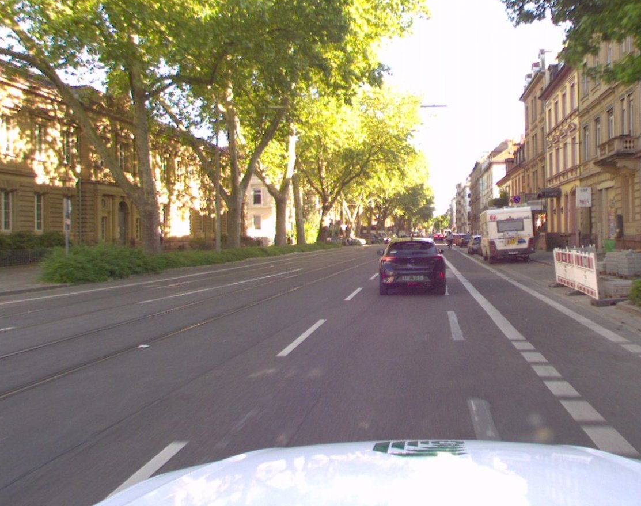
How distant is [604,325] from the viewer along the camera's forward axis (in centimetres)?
876

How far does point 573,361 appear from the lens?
628 centimetres

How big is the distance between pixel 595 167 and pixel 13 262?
33.0 metres

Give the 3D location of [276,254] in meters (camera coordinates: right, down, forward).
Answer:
(-2.86, 0.02, 42.61)

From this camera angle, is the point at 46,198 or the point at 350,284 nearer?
the point at 350,284

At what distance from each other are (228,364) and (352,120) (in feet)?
160

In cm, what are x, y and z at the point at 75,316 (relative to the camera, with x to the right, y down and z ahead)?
(-478, 124, 1237)

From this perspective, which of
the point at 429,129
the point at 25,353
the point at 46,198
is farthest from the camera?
the point at 429,129

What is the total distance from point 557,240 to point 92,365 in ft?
118

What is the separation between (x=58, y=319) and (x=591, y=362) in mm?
9889

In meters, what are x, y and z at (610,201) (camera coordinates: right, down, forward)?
(15.53, -2.70, 27.49)

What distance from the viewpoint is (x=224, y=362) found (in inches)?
282

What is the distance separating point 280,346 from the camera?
788 cm

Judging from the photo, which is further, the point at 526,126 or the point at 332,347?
the point at 526,126

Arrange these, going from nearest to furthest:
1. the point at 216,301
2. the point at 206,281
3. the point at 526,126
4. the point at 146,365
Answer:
the point at 146,365
the point at 216,301
the point at 206,281
the point at 526,126

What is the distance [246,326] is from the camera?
983cm

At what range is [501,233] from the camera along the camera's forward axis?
26807mm

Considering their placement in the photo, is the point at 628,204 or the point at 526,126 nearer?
the point at 628,204

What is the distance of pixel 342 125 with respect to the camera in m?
49.6

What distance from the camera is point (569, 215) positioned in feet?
120

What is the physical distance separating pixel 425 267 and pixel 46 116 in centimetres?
3135

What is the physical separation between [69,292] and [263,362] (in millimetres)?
13073

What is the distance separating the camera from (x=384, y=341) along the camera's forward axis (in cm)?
799
